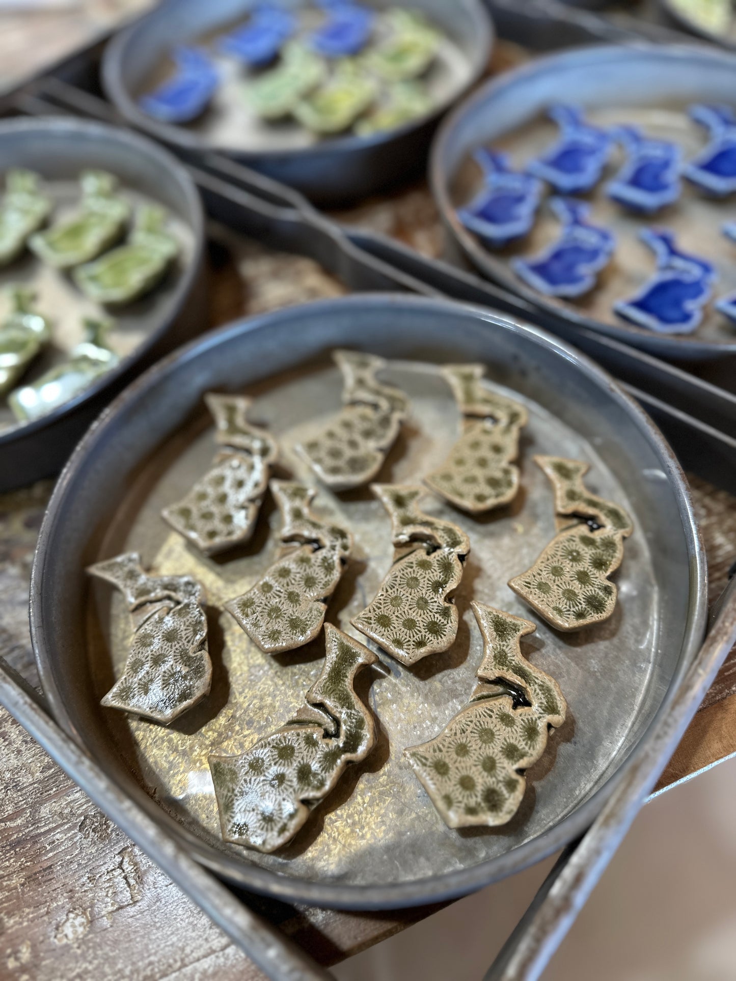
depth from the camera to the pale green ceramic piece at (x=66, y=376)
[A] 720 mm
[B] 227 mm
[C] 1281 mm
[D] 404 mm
D
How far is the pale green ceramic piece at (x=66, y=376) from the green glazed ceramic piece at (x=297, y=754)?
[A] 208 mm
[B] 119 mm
A
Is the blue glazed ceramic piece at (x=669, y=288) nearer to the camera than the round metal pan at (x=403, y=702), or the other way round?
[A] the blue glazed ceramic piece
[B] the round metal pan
B
